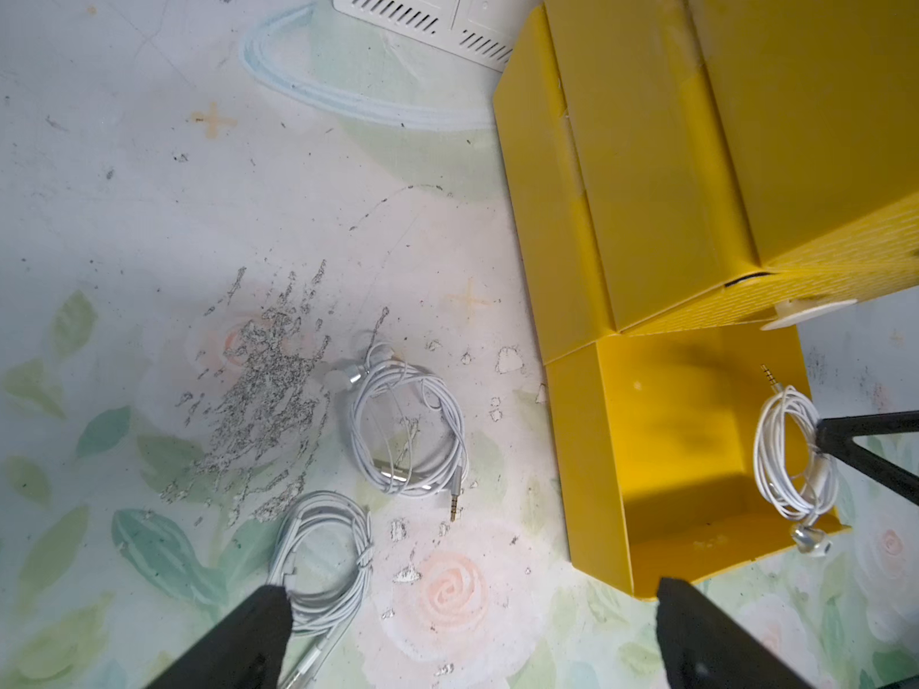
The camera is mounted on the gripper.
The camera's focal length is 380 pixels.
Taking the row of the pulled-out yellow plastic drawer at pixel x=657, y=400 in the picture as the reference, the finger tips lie below it.
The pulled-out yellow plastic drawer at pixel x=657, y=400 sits 30.3 centimeters from the camera.
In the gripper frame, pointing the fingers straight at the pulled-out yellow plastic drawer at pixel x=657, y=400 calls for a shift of 14.7 centimeters right and 6.9 centimeters down.
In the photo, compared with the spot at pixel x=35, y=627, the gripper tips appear higher.
